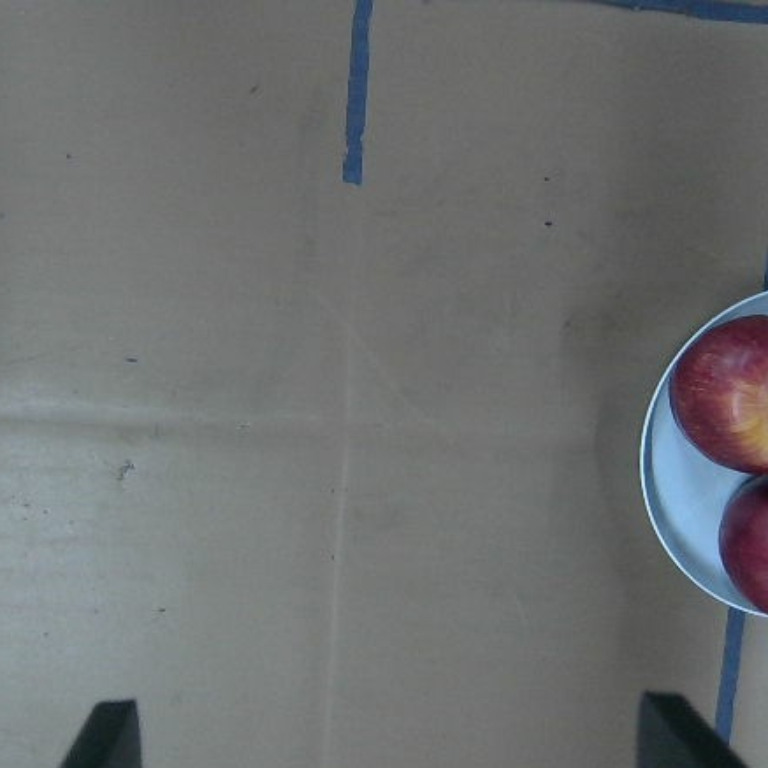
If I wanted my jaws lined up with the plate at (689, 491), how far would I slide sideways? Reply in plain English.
19.3 centimeters right to line up with the plate at (689, 491).
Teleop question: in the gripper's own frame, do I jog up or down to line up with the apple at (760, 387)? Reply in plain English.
To aim directly at the apple at (760, 387), the end effector must shift, in its own frame, up.
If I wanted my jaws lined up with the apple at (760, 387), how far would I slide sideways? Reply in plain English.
19.5 centimeters right to line up with the apple at (760, 387).
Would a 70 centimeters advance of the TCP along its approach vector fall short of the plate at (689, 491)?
No.
